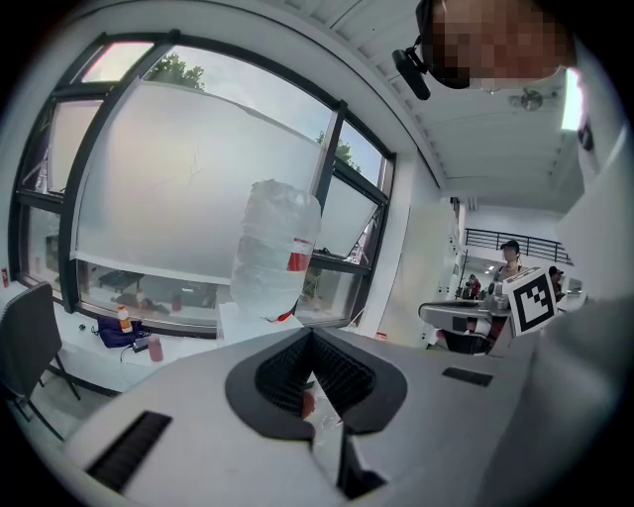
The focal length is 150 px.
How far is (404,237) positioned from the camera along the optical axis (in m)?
1.416

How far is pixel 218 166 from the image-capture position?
0.744 m

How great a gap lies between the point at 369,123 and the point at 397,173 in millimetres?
687

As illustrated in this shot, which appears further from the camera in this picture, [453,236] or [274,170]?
[453,236]

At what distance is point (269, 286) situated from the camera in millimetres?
413

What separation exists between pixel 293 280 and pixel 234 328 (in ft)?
0.806

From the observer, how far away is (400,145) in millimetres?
1486

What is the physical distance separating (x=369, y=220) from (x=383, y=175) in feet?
2.206

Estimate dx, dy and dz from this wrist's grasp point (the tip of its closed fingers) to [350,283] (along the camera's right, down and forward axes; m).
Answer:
(0.394, 0.294, 1.592)

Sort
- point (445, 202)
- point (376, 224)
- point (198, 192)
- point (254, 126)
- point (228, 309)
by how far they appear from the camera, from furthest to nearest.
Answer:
point (445, 202)
point (376, 224)
point (254, 126)
point (198, 192)
point (228, 309)

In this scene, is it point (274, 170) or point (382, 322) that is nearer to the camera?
point (274, 170)

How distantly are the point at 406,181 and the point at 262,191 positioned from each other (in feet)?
5.751

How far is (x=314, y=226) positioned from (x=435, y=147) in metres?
2.463

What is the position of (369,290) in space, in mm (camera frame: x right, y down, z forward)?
(611, 413, 1604)

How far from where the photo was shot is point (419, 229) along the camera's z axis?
1306mm

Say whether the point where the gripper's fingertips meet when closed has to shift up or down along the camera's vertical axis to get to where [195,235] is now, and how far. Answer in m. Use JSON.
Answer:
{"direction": "up", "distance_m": 0.167}

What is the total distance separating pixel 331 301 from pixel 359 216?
984 mm

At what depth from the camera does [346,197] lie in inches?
54.88

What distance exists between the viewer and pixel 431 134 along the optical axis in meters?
1.333

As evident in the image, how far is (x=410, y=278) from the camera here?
1284mm

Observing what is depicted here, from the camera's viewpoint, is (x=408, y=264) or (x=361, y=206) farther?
(x=361, y=206)

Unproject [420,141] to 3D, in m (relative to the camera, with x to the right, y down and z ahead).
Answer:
(1.289, -1.396, 1.351)

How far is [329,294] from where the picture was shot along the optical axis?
1.555 meters

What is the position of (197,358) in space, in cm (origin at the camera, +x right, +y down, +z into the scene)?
(-6.0, 5.4, 5.5)

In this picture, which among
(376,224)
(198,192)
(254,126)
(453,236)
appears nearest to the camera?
(198,192)

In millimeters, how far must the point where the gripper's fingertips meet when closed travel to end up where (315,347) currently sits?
20

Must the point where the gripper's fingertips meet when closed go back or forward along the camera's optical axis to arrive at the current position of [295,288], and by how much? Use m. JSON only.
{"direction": "forward", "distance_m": 0.361}
